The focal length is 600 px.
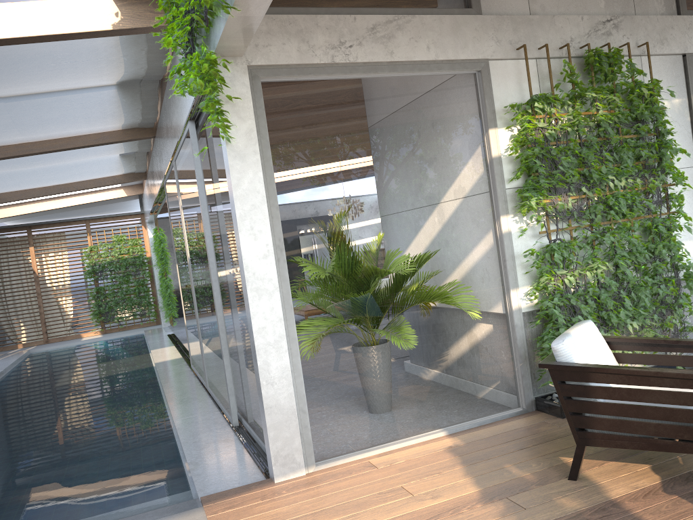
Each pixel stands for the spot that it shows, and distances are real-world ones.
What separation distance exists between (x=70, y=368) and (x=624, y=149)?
9844 millimetres

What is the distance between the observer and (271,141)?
3.92 metres

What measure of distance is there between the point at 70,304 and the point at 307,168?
47.2ft

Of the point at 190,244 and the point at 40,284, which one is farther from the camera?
the point at 40,284

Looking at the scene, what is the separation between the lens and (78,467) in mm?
4992

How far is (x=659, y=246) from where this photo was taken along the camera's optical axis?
4665mm

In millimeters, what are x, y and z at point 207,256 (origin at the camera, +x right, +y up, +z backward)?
(-1251, 33, -5400)

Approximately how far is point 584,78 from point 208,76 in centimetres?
303

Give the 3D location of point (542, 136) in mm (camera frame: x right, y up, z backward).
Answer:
(1456, 918, -4460)

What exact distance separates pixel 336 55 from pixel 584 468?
298 cm

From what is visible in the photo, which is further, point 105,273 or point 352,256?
point 105,273

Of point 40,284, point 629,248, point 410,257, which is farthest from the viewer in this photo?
point 40,284

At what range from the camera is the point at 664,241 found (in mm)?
4881

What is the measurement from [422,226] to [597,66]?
6.23ft

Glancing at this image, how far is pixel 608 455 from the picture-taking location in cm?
352

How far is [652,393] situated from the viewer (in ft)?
9.79

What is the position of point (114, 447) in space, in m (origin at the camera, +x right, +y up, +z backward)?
(-2.10, -1.70, -5.44)

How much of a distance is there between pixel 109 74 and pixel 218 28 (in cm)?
315

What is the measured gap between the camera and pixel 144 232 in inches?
647

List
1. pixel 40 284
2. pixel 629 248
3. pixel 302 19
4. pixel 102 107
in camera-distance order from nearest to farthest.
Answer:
pixel 302 19 < pixel 629 248 < pixel 102 107 < pixel 40 284

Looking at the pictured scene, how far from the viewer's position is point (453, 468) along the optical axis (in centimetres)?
365

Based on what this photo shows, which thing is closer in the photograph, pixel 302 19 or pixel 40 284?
pixel 302 19

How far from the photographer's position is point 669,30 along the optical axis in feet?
16.6
